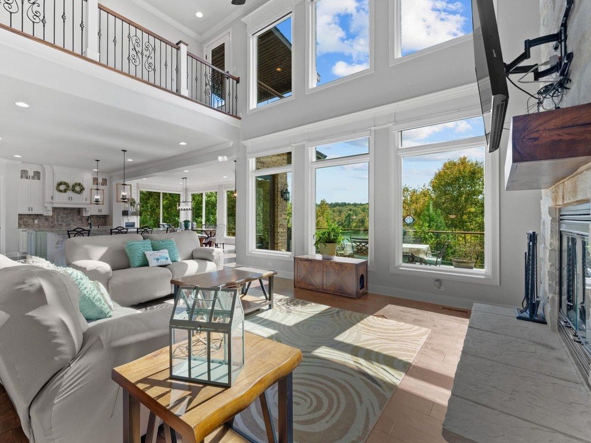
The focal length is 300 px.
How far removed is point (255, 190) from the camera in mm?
6418

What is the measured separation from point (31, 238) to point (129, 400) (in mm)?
8086

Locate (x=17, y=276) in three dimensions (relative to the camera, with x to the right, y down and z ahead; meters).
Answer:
(-1.13, 0.22, 1.13)

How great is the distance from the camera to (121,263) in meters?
4.13

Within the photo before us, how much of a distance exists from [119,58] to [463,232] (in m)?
7.68

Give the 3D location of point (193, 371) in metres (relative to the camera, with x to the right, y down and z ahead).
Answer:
(-0.34, 0.49, 0.97)

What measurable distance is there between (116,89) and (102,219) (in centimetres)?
775

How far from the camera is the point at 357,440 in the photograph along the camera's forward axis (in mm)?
1651

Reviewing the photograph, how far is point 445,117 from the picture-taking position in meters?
4.16

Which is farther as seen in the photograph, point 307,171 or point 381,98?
point 307,171

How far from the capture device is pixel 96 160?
7858 mm

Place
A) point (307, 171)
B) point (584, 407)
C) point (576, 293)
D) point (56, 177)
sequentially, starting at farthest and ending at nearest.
point (56, 177)
point (307, 171)
point (576, 293)
point (584, 407)

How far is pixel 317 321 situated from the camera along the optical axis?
3.38m

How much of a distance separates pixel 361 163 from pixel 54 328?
457 centimetres

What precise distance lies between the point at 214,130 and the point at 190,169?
2524 mm

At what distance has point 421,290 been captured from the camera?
14.4 feet

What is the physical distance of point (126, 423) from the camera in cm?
103

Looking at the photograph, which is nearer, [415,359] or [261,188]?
[415,359]

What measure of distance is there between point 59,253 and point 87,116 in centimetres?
255

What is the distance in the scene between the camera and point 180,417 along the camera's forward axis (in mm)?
778

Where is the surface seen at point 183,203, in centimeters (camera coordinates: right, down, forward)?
(-511, -84, 1319)

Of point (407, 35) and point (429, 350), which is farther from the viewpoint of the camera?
point (407, 35)

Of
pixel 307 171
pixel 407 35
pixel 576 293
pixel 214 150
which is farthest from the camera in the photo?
pixel 214 150
